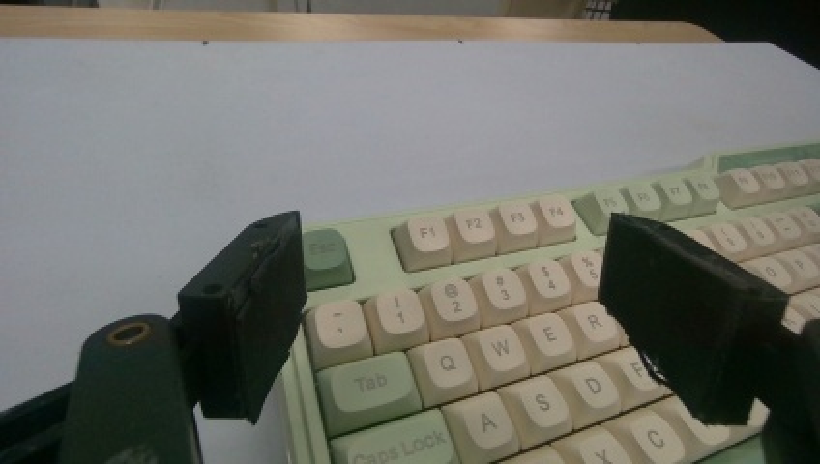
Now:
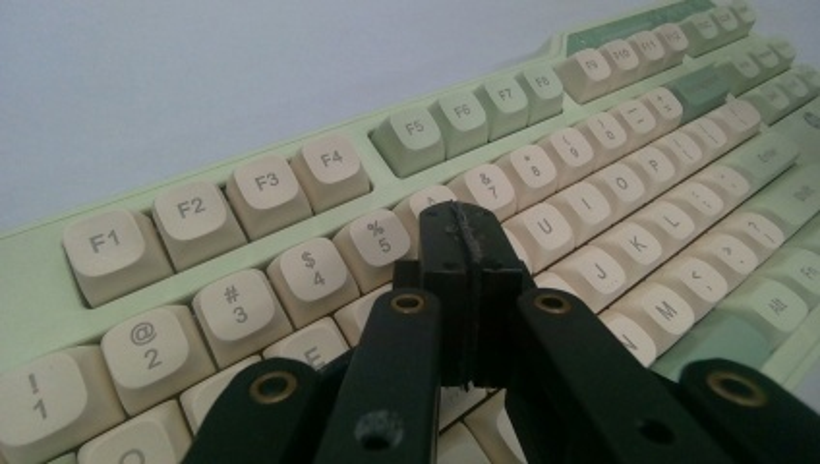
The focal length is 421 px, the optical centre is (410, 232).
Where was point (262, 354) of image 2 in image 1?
[511, 325]
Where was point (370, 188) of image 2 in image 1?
[574, 238]
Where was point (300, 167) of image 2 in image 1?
[537, 213]
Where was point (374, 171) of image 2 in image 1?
[578, 226]
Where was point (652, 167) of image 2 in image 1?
[798, 265]
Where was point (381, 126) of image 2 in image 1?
[584, 198]
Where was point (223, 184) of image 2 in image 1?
[491, 214]
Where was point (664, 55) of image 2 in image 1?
[808, 182]
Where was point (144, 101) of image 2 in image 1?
[394, 157]
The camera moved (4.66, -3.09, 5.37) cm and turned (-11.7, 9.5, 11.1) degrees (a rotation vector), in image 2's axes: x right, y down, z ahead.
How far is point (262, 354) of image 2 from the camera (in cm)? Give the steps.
In image 1: (511, 325)
Lens distortion: small
With the camera's turn undone = (511, 325) rotated by (11.7, -9.5, -11.1) degrees = (445, 223)
Parallax in x = 445 − 262 = 183 px
Pixels from centre = 445 − 410 = 35 px
Depth = (focal length × move right − pixels from centre × move ahead) / parallax = (421 × 4.66 − 35 × 5.37) / 183 = (1961.86 − 187.95) / 183 = 1773.91 / 183 = 9.7 cm
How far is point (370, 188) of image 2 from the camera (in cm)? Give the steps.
In image 1: (574, 238)
Lens distortion: small
With the camera's turn undone = (574, 238) rotated by (11.7, -9.5, -11.1) degrees = (491, 129)
Parallax in x = 491 − 370 = 121 px
Pixels from centre = 491 − 410 = 81 px
Depth = (focal length × move right − pixels from centre × move ahead) / parallax = (421 × 4.66 − 81 × 5.37) / 121 = (1961.86 − 434.97) / 121 = 1526.89 / 121 = 12.6 cm
